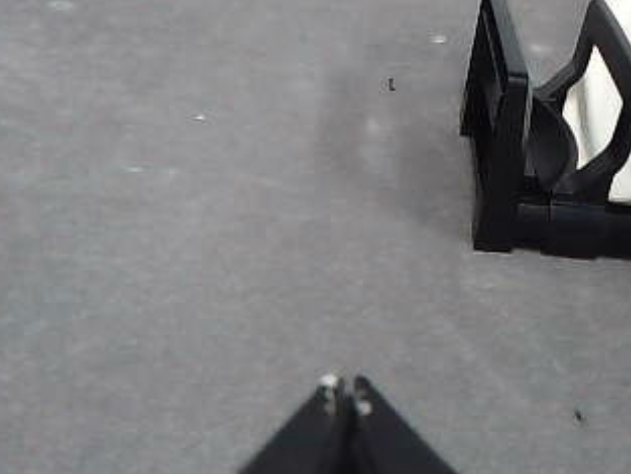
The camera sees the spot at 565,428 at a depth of 0.296 m.
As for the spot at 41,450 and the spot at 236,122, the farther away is the spot at 236,122.
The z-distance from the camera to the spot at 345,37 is 0.568 m.
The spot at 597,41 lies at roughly 0.411 m from the camera.
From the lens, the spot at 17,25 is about 0.547 m away.
